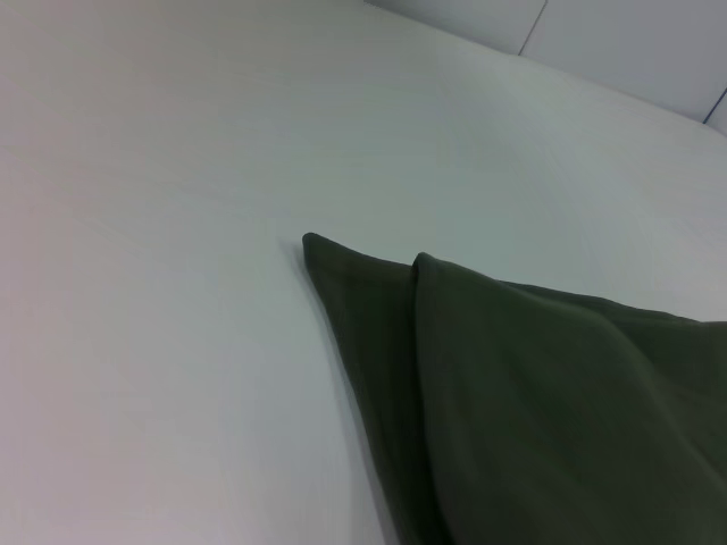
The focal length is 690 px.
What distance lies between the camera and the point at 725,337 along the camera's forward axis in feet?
1.355

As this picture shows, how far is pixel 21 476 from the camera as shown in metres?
0.190

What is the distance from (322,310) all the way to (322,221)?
0.261 ft

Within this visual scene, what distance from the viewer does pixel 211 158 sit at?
0.385m

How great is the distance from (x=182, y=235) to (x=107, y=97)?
13.4 centimetres

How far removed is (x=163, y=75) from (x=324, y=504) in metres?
0.329

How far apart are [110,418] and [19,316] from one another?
5.3cm

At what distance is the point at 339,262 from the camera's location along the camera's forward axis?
0.333 meters

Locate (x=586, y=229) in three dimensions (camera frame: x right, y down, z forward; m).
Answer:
(0.171, -0.035, 0.515)

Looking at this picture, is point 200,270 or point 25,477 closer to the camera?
point 25,477

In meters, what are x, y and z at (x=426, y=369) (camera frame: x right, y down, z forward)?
(0.029, 0.038, 0.285)

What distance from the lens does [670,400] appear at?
35.1 cm

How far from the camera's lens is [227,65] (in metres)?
0.513

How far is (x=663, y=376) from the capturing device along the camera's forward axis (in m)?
0.367

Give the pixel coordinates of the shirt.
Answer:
(545,397)

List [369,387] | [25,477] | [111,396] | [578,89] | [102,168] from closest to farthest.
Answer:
1. [25,477]
2. [111,396]
3. [369,387]
4. [102,168]
5. [578,89]

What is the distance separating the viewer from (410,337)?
1.000 ft
